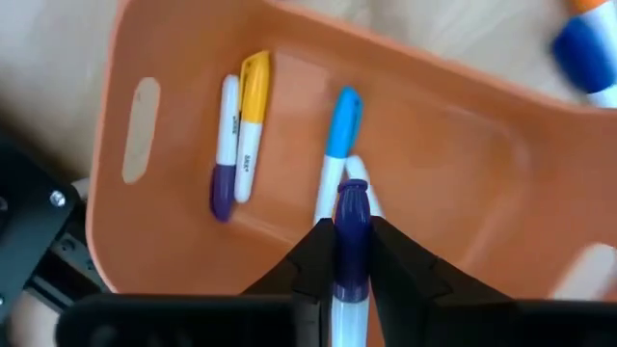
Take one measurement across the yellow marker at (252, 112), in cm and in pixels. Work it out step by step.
Real span ≈ 9.2 cm
Opposite edges: (245, 202), (257, 53)
Span in pixels = sqrt((257 - 245)^2 + (202 - 53)^2) = 149 px
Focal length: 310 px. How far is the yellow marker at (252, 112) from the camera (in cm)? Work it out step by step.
Distance = focal length * real span / span in pixels = 310 * 9.2 / 149 = 19.1 cm
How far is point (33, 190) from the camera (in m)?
0.198
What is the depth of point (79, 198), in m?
0.204
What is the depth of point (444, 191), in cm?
19.5
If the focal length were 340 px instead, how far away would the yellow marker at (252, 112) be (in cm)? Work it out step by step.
Distance = focal length * real span / span in pixels = 340 * 9.2 / 149 = 21.0 cm
